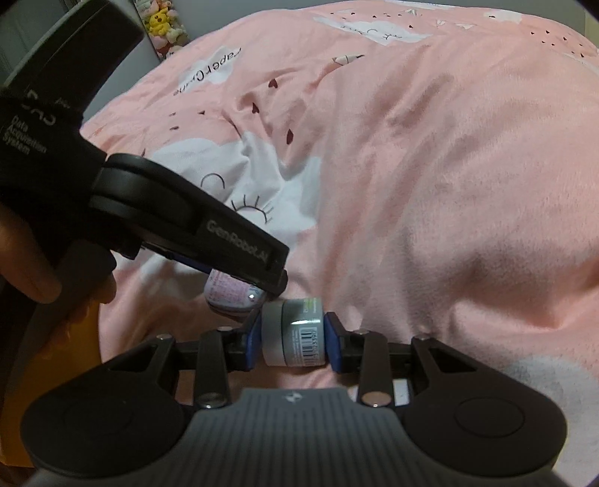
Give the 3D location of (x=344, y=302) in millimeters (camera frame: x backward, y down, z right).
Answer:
(-135, 25, 23)

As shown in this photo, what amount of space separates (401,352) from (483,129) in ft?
0.321

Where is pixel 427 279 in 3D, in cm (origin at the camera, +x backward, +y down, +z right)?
(-9.0, 1.0, 4.5)

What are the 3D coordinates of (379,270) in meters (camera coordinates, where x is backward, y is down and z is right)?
(-0.116, 0.008, 0.035)

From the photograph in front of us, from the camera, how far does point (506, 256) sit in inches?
2.59

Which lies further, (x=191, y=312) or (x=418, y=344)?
(x=191, y=312)

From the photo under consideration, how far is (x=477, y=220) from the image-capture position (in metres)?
0.080

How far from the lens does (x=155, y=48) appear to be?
4.751 ft

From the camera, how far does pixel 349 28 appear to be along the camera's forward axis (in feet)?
1.391

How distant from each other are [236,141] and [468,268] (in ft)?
0.795

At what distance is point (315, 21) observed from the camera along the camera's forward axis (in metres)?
0.378

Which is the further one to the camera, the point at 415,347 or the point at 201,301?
the point at 201,301

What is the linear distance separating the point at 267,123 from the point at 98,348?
0.835 ft

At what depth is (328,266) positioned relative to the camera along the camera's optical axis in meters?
0.160

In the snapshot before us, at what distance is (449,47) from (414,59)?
3.0cm

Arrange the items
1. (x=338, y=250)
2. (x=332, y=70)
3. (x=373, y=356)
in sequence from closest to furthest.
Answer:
(x=373, y=356) < (x=338, y=250) < (x=332, y=70)

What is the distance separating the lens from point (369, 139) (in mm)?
168

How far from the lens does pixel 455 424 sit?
0.044 metres

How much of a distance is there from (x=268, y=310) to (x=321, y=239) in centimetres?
6.3

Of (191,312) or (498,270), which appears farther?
(191,312)

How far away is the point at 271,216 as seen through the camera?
22.3 cm

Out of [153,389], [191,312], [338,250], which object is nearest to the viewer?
[153,389]

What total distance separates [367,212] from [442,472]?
0.441ft
